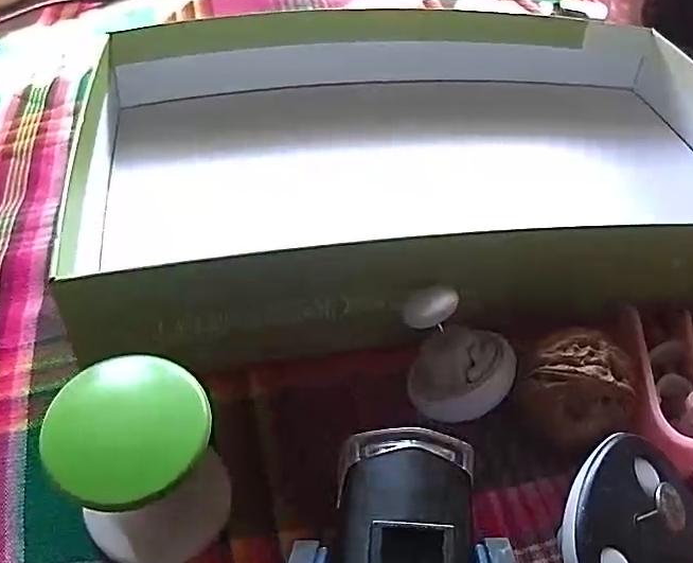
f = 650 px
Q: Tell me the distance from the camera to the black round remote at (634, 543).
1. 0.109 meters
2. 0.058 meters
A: 1. 0.109 meters
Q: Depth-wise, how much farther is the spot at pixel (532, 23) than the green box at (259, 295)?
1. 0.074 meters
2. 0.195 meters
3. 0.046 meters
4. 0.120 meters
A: 4. 0.120 meters
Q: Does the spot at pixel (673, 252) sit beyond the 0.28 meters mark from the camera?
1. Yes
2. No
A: 2. No
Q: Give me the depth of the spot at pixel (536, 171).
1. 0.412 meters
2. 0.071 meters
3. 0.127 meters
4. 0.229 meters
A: 4. 0.229 meters
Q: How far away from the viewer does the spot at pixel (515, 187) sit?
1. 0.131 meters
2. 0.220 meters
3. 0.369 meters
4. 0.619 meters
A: 2. 0.220 meters
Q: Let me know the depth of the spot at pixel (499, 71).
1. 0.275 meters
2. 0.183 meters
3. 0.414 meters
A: 1. 0.275 meters
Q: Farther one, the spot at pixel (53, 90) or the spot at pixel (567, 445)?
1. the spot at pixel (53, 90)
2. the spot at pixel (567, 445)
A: 1. the spot at pixel (53, 90)
